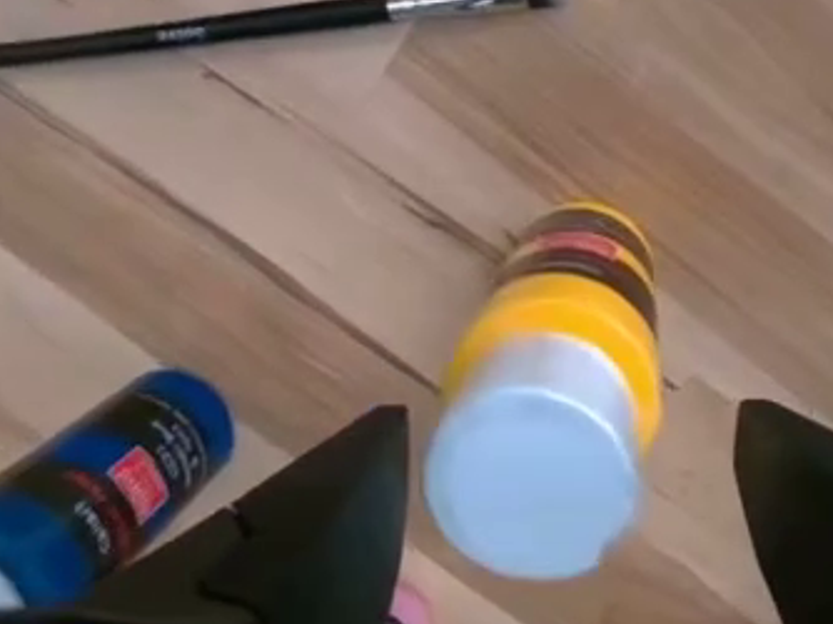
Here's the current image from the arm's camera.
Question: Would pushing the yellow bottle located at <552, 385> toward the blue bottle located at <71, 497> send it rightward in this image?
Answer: no

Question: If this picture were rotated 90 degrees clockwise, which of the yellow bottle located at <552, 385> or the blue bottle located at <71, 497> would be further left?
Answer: the blue bottle

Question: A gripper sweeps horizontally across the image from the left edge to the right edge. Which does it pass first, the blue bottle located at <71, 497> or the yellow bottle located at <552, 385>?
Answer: the blue bottle

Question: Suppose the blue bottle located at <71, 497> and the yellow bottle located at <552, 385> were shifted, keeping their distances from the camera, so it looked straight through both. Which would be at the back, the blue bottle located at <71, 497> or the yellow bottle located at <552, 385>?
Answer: the blue bottle

